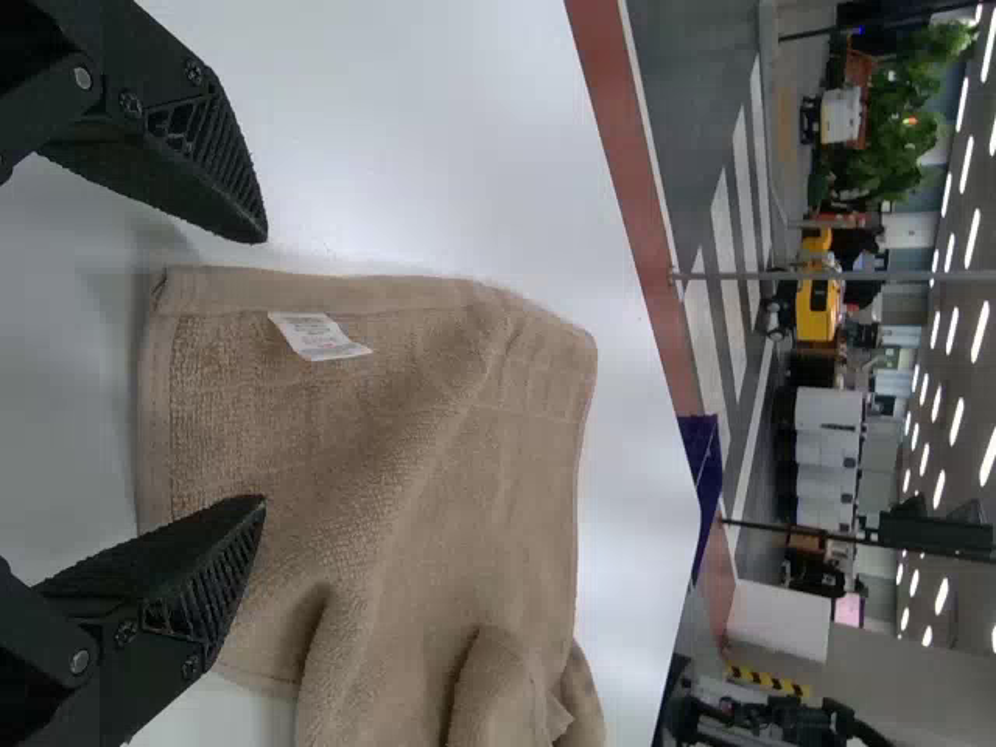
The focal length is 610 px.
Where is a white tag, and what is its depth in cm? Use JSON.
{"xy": [321, 335], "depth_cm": 22.9}
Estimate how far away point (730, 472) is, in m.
5.811
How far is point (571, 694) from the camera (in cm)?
42.2
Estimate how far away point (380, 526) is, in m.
0.237
